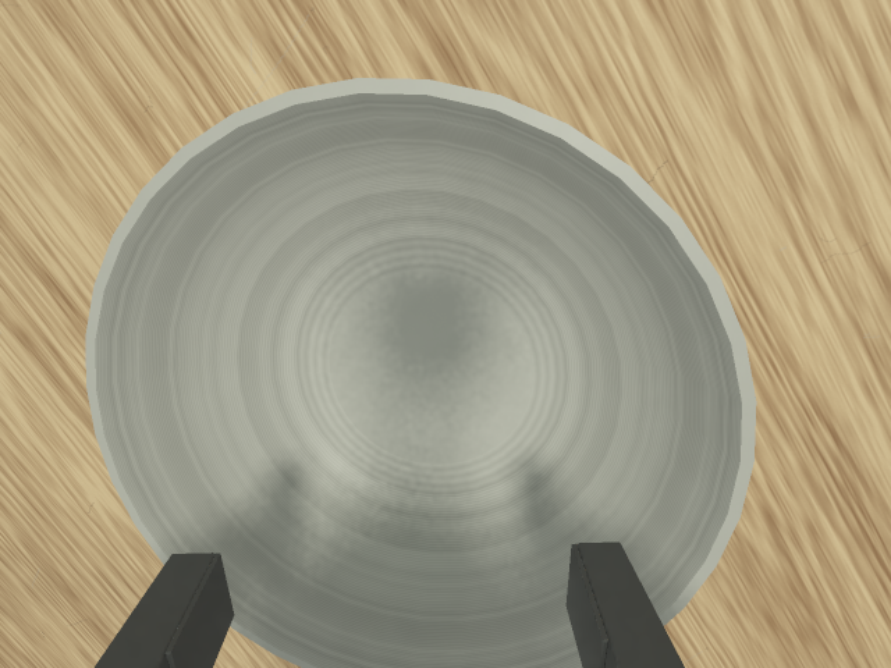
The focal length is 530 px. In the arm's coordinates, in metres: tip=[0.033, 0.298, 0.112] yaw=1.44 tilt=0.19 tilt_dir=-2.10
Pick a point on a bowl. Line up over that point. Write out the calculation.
Bowl: pixel (416, 375)
Going straight down, the gripper lands at: (455, 407)
Gap right in the picture ≈ -0.014 m
Gap up in the picture ≈ 0.012 m
Picture right, in the arm's axes = (cos(yaw), sin(yaw)) = (cos(1.44), sin(1.44)) = (0.130, 0.991)
Picture up, in the arm's axes = (-sin(yaw), cos(yaw)) = (-0.991, 0.130)
Move = gap right × picture right + gap up × picture up = -0.014 × (0.130, 0.991) + 0.012 × (-0.991, 0.130) = (-0.014, -0.012) m
Target = tip + move = (0.033, 0.298) + (-0.014, -0.012) = (0.019, 0.286) m
Length of the move = √((-0.014)² + (-0.012)²) = 0.018 m
Lined up to begin with (within 0.02 m)? 0.018 < 0.02, so yes
